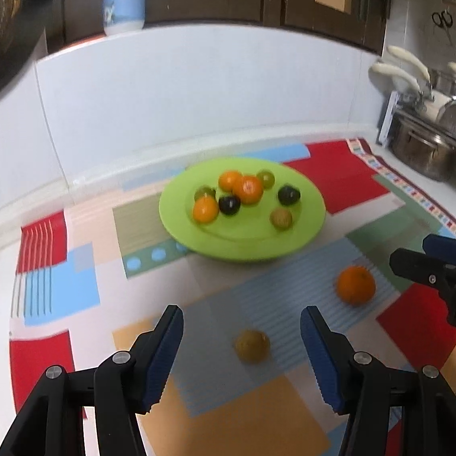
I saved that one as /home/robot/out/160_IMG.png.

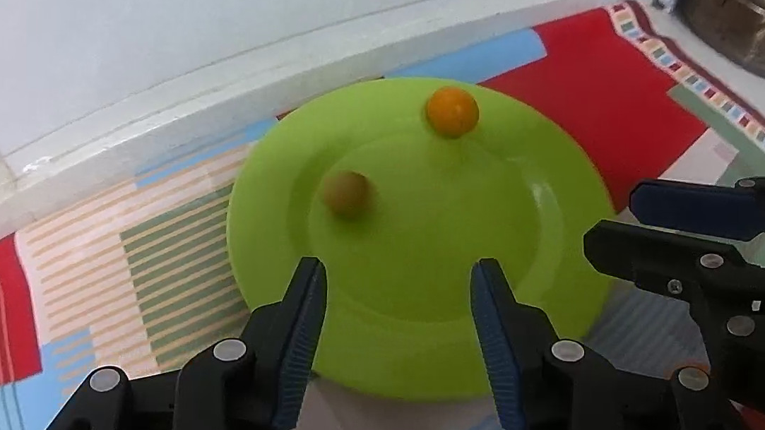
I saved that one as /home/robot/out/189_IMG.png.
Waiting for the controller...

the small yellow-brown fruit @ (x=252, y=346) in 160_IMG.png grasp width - 29 millimetres
